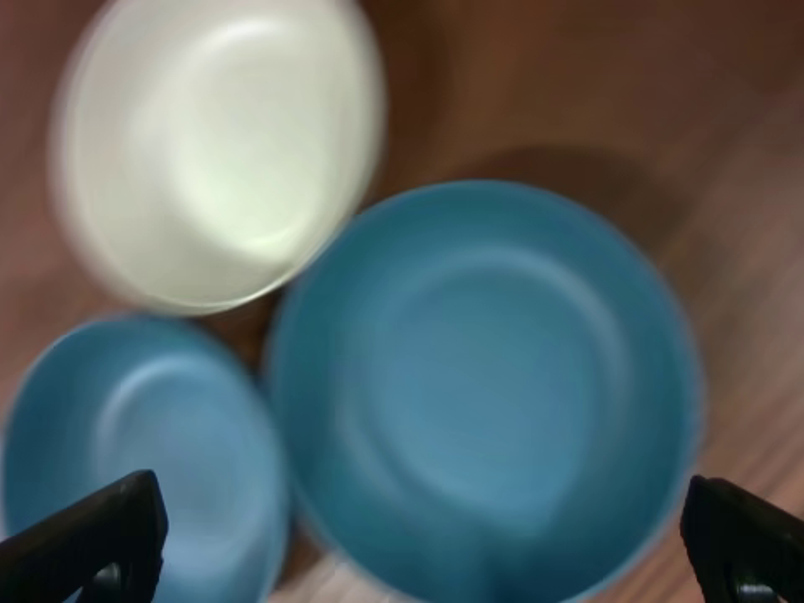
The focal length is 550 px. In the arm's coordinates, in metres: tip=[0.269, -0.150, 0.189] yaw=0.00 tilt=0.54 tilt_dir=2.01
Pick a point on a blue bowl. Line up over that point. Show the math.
Blue bowl: at (484, 360)
Where the gripper would land: (533, 385)
Error right in the picture ≈ -0.027 m
Error up in the picture ≈ 0.013 m
Picture right, in the arm's axes = (cos(yaw), sin(yaw)) = (cos(0.00), sin(0.00)) = (1.000, 0.000)
Picture up, in the arm's axes = (-sin(yaw), cos(yaw)) = (0.000, 1.000)
Move = error right × picture right + error up × picture up = -0.027 × (1.000, 0.000) + 0.013 × (0.000, 1.000) = (-0.027, 0.013) m
New position = tip + move = (0.269, -0.150) + (-0.027, 0.013) = (0.242, -0.137) m
Distance to move = √((-0.027)² + 0.013²) = 0.030 m
Lined up already (within 0.02 m)? 0.030 ≥ 0.02, so no
